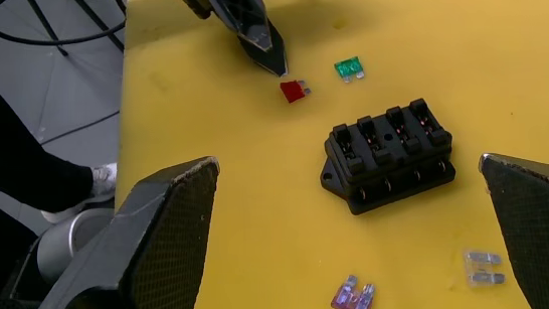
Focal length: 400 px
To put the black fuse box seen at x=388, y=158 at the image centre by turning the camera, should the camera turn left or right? Right.
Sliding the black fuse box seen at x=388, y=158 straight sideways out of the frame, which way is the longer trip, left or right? Left.
